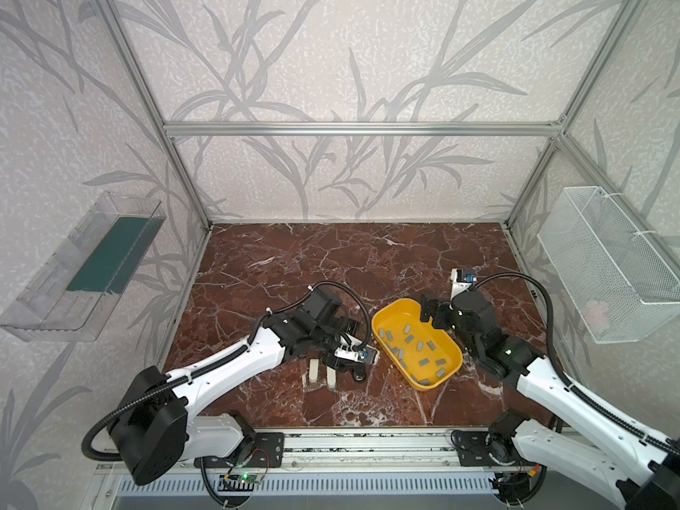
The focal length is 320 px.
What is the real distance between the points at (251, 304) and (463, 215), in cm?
87.2
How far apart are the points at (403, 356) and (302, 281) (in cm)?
40.1
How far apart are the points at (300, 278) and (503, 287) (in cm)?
67.3
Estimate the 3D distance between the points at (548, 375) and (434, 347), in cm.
41.3
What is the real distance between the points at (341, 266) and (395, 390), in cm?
43.1
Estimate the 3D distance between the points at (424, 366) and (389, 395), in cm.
12.9
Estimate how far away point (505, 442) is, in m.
0.656
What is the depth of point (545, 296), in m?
0.617
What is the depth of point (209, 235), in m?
1.213
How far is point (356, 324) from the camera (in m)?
0.723
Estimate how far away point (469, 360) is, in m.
0.900
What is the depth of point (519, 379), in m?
0.538
